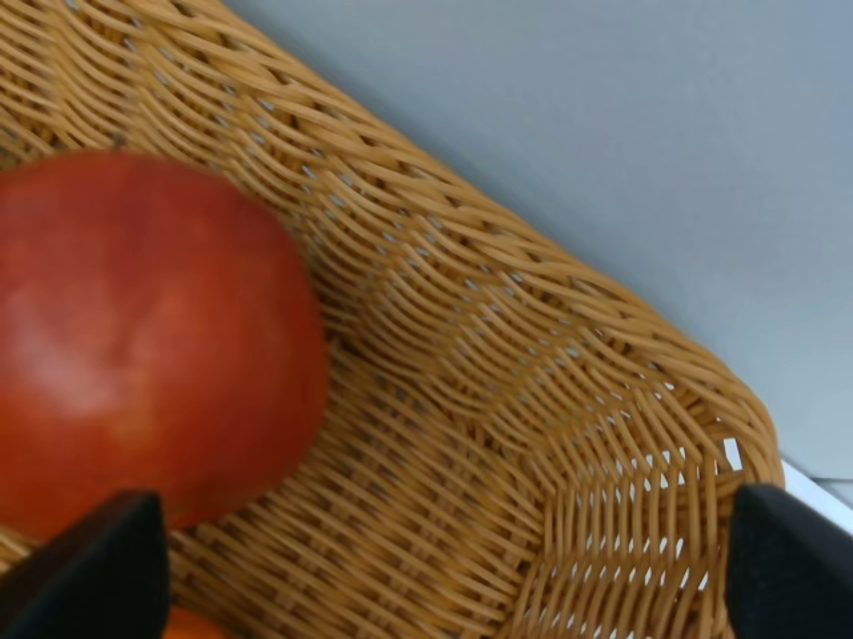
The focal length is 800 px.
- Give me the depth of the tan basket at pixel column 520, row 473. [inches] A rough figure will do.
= 9
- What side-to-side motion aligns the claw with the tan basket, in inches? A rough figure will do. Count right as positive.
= +1
